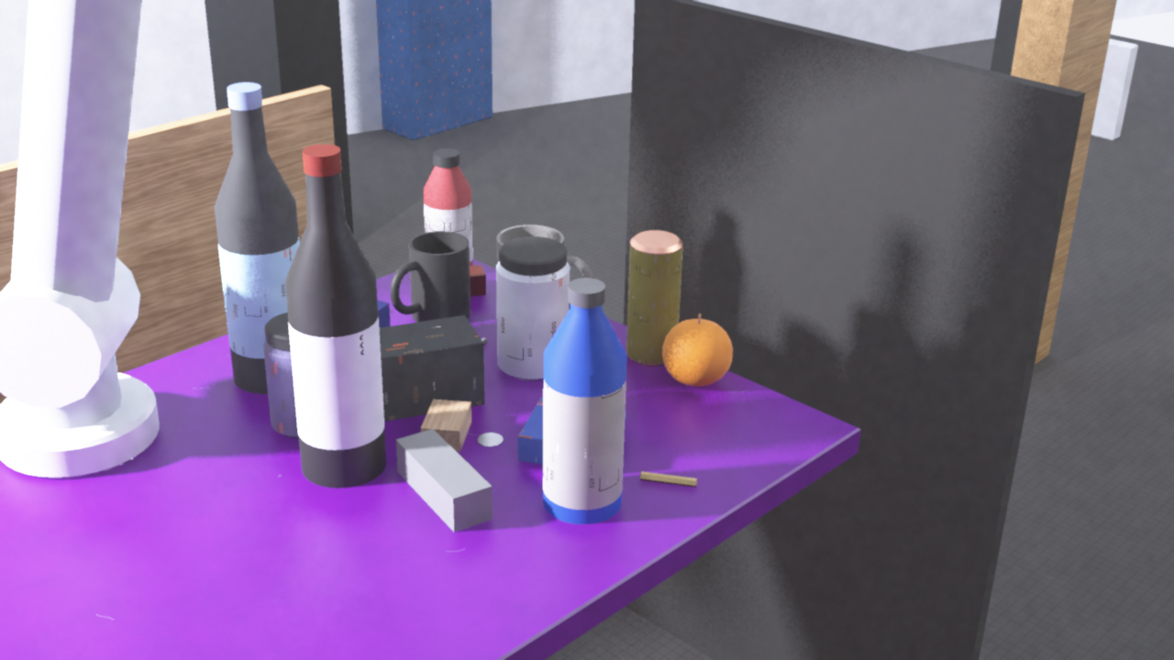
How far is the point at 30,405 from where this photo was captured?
1.21 metres

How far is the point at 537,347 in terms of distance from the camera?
4.528 feet

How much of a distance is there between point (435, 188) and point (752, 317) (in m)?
0.49

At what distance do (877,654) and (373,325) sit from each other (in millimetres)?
999

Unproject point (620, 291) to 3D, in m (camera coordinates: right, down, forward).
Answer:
(0.079, -0.090, 3.269)

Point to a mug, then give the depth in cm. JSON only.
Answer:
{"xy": [436, 277], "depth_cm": 147.9}

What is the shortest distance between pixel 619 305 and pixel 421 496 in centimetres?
201.1

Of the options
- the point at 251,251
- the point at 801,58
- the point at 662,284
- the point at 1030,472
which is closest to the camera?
the point at 251,251

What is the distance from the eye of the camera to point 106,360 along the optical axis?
121.1cm

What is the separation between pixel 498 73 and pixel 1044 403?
2.20m

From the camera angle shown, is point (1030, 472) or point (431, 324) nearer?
point (431, 324)

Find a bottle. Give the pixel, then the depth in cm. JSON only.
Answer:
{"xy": [335, 337], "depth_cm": 115.7}

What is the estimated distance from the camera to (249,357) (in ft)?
4.44

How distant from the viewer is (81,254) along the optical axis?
1.17 m

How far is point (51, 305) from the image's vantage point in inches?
45.76

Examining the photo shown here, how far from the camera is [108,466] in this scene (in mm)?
1238

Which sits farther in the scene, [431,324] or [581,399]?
[431,324]

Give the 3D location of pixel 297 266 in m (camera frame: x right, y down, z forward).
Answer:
(-0.240, -0.053, 1.149)

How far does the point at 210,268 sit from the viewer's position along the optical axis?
174.1cm
